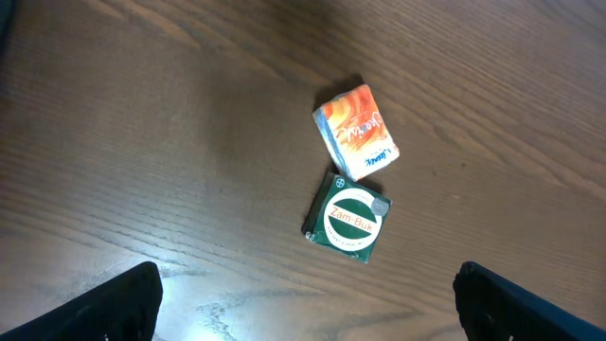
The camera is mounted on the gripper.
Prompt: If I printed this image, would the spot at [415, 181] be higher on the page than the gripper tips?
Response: yes

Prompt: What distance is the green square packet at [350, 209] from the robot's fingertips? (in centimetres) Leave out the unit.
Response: 17.9

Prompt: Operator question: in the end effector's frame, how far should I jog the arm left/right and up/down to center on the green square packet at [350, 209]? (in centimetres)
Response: right by 4.0, down by 7.7

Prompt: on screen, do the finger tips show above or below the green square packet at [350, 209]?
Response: below

